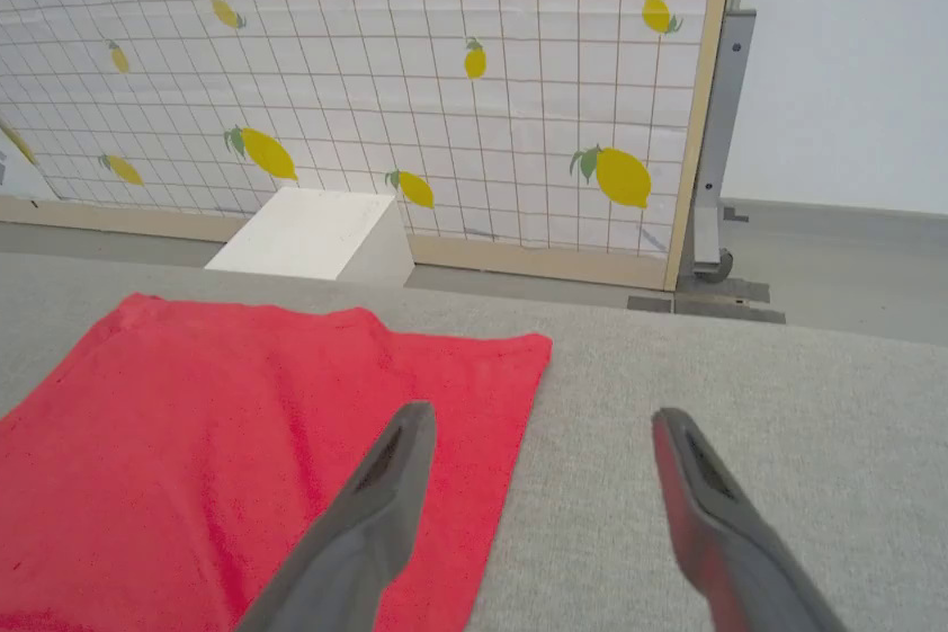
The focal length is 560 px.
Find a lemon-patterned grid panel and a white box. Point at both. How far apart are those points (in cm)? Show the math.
Lemon-patterned grid panel: pixel (366, 103), depth ≈ 81.4 cm
White box: pixel (310, 236), depth ≈ 86.9 cm
Gap across the image ≈ 21.1 cm
Depth gap = 86.9 − 81.4 = 5.5 cm
Straight-line distance = √(gap across the image² + depth gap²) = √(21.1² + 5.5²) = 21.8 cm
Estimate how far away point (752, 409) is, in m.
0.325
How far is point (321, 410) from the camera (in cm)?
33.7
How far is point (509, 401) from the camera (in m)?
0.334
